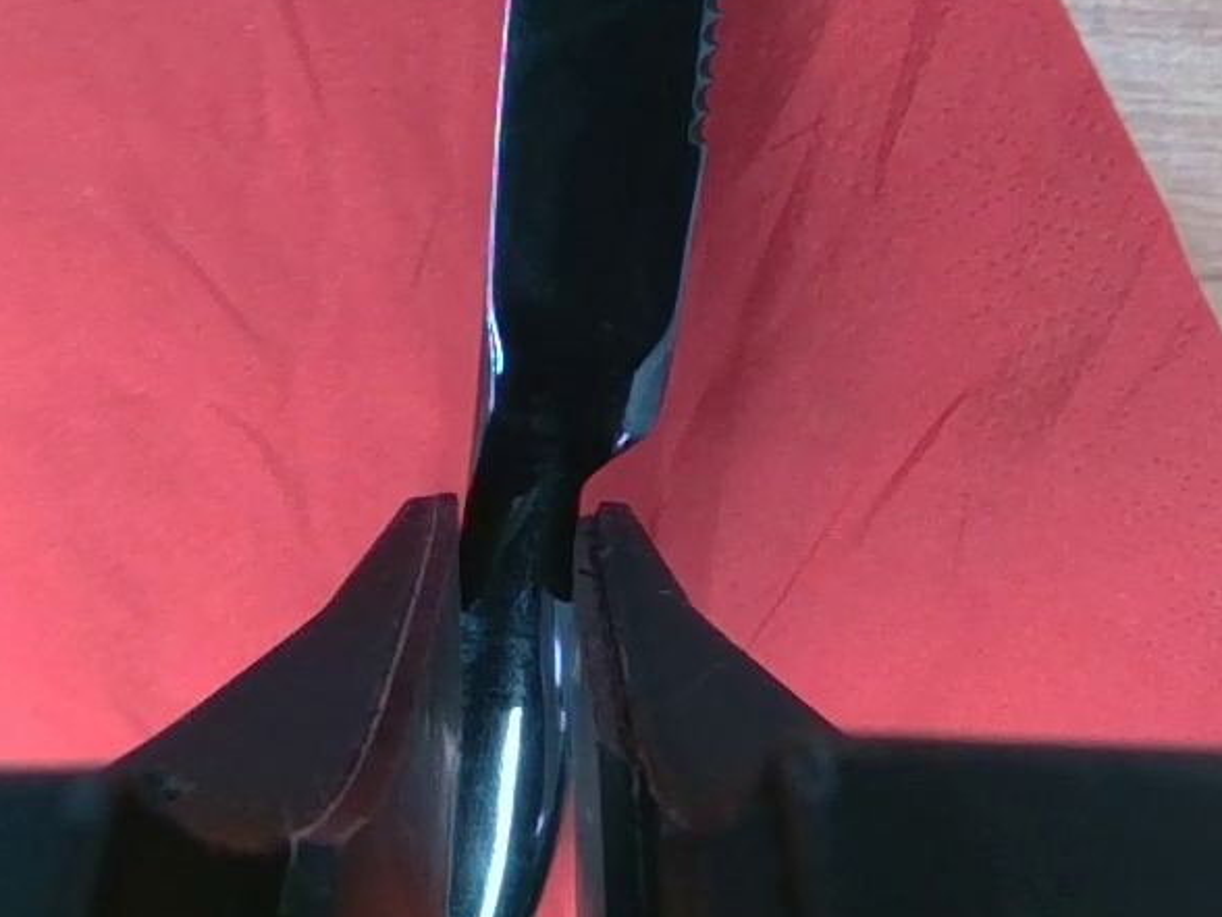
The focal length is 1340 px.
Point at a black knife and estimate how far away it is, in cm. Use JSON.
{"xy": [618, 19], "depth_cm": 12.4}
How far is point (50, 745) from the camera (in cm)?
20.5
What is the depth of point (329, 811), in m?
0.071
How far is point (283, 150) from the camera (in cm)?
15.4
